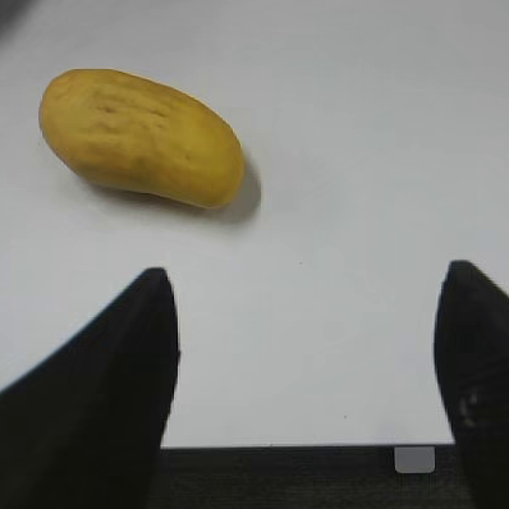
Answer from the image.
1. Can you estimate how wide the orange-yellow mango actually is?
about 5.7 centimeters
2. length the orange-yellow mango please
about 10.7 centimeters
